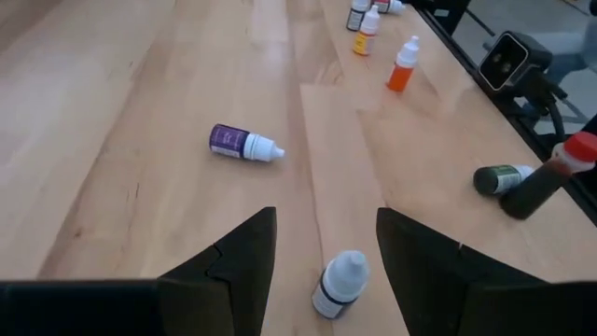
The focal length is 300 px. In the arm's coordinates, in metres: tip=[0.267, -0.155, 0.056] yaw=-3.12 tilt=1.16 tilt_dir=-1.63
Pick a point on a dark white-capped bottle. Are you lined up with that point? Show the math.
Dark white-capped bottle: at (340, 282)
Where the gripper would land, going straight down: (298, 299)
Error right in the image ≈ 0.012 m
Error up in the image ≈ -0.006 m, ignoring height (the point only appears above the landing spot because of the viewpoint)
Image right, in the arm's axes = (cos(yaw), sin(yaw)) = (cos(-3.12), sin(-3.12)) = (-1.000, -0.022)
Image up, in the arm's axes = (-sin(yaw), cos(yaw)) = (0.022, -1.000)
Move = error right × image right + error up × image up = 0.012 × (-1.000, -0.022) + (-0.006) × (0.022, -1.000) = (-0.012, 0.006) m
Target = tip + move = (0.267, -0.155) + (-0.012, 0.006) = (0.255, -0.149) m
Length of the move = √((-0.012)² + 0.006²) = 0.013 m
Lined up (within 0.02 m)? 0.013 < 0.02, so yes
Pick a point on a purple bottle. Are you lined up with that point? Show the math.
Purple bottle: at (244, 145)
Where the gripper would land, going straight down: (298, 299)
Error right in the image ≈ -0.041 m
Error up in the image ≈ 0.092 m
Image right, in the arm's axes = (cos(yaw), sin(yaw)) = (cos(-3.12), sin(-3.12)) = (-1.000, -0.022)
Image up, in the arm's axes = (-sin(yaw), cos(yaw)) = (0.022, -1.000)
Move = error right × image right + error up × image up = -0.041 × (-1.000, -0.022) + 0.092 × (0.022, -1.000) = (0.043, -0.091) m
Target = tip + move = (0.267, -0.155) + (0.043, -0.091) = (0.310, -0.246) m
Length of the move = √(0.043² + (-0.091)²) = 0.101 m
Lined up (within 0.02 m)? 0.101 ≥ 0.02, so no
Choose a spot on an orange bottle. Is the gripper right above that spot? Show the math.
Orange bottle: at (402, 64)
Where the gripper would land, going straight down: (298, 299)
Error right in the image ≈ 0.087 m
Error up in the image ≈ 0.203 m
Image right, in the arm's axes = (cos(yaw), sin(yaw)) = (cos(-3.12), sin(-3.12)) = (-1.000, -0.022)
Image up, in the arm's axes = (-sin(yaw), cos(yaw)) = (0.022, -1.000)
Move = error right × image right + error up × image up = 0.087 × (-1.000, -0.022) + 0.203 × (0.022, -1.000) = (-0.083, -0.205) m
Target = tip + move = (0.267, -0.155) + (-0.083, -0.205) = (0.184, -0.360) m
Length of the move = √((-0.083)² + (-0.205)²) = 0.221 m
Lined up (within 0.02 m)? 0.221 ≥ 0.02, so no
